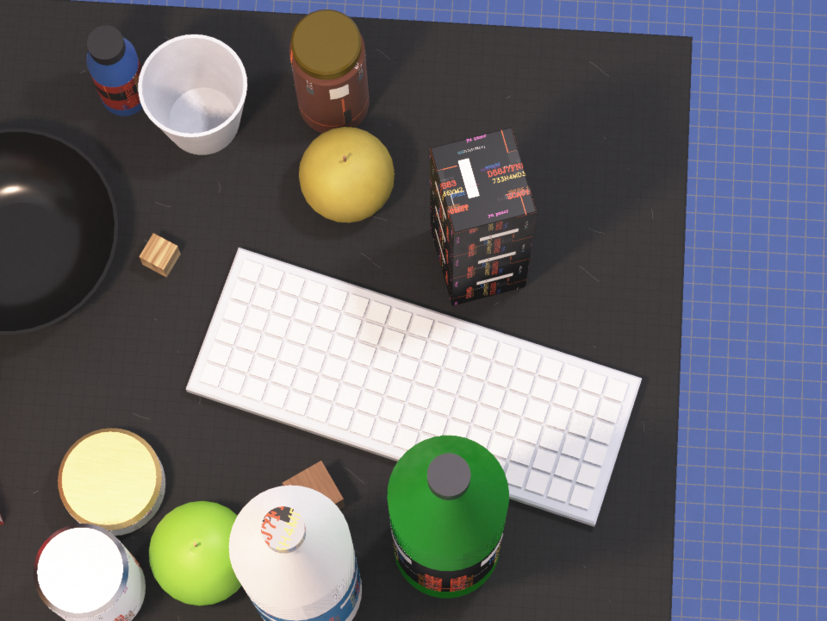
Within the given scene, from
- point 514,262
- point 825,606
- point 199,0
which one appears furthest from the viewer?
point 199,0

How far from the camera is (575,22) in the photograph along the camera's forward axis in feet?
9.610

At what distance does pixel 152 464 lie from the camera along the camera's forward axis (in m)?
1.786

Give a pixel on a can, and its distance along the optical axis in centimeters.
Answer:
(112, 480), 178.3 centimeters

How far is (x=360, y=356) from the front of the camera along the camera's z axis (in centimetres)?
182.6

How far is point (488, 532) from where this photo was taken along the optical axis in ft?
5.129

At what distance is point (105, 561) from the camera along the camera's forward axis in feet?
5.545

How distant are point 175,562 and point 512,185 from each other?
401 millimetres

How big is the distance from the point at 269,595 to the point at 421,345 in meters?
0.344

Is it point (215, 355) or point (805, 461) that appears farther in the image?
point (805, 461)

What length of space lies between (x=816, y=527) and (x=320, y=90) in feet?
3.987

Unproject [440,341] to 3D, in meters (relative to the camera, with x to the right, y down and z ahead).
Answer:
(0.023, 0.026, 1.829)

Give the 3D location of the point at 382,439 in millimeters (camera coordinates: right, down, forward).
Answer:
(-26, 106, 1808)

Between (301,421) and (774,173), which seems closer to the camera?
(301,421)

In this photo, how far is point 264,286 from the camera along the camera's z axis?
1846 mm

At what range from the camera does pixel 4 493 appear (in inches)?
71.51

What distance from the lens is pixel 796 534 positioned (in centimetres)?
274.9

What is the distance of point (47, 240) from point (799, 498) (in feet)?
4.049
